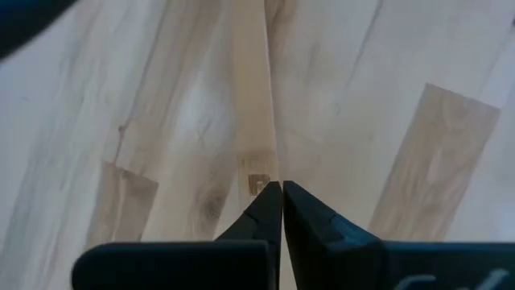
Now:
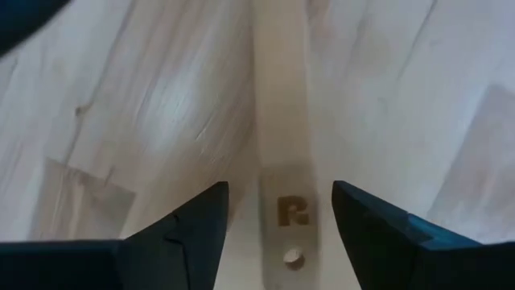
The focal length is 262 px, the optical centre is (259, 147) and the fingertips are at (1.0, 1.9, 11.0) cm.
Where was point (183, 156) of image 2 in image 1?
[190, 155]
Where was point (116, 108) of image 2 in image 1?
[144, 124]
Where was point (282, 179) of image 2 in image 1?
[251, 162]
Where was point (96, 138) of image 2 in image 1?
[132, 146]
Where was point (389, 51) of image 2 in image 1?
[338, 66]
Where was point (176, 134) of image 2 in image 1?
[185, 139]
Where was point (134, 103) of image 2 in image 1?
[156, 120]
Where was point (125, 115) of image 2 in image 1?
[151, 129]
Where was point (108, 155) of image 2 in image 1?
[141, 157]
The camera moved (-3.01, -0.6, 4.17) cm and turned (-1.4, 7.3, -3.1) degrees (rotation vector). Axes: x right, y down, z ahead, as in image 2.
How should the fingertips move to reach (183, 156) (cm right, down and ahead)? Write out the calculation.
Same point in image 1: (190, 155)
Lens distortion: small
With the camera's turn undone = (190, 155) rotated by (1.4, -7.3, 3.1) degrees = (153, 144)
Parallax in x = 153 - 183 = -30 px
Pixels from centre = 153 - 259 = -106 px
Depth = (focal length * move right - pixels from centre * move ahead) / parallax = (262 * (-3.01) - (-106) * 4.17) / (-30) = (-788.62 - (-442.02)) / (-30) = -346.6 / (-30) = 11.6 cm
Right of the camera = (x - centre x) * depth / focal length = (183 - 259) * 11.6 / 262 = -3.4 cm
Down from the camera = (y - centre y) * depth / focal length = (156 - 147) * 11.6 / 262 = 0.4 cm
From the fingertips = (right, down, depth) - fingertips = (-3.4, 0.4, 11.6) - (1.0, 1.9, 11.0) = (-4.4, -1.5, 0.6) cm
Between the fingers? maybe
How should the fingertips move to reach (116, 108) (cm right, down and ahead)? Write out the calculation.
Same point in image 1: (144, 124)
Lens distortion: small
With the camera's turn undone = (144, 124) rotated by (1.4, -7.3, 3.1) degrees = (103, 108)
Parallax in x = 103 - 116 = -13 px
Pixels from centre = 103 - 259 = -156 px
Depth = (focal length * move right - pixels from centre * move ahead) / parallax = (262 * (-3.01) - (-156) * 4.17) / (-13) = (-788.62 - (-650.52)) / (-13) = -138.1 / (-13) = 10.6 cm
Right of the camera = (x - centre x) * depth / focal length = (116 - 259) * 10.6 / 262 = -5.8 cm
Down from the camera = (y - centre y) * depth / focal length = (108 - 147) * 10.6 / 262 = -1.6 cm
From the fingertips = (right, down, depth) - fingertips = (-5.8, -1.6, 10.6) - (1.0, 1.9, 11.0) = (-6.8, -3.5, -0.4) cm
Between the fingers? no
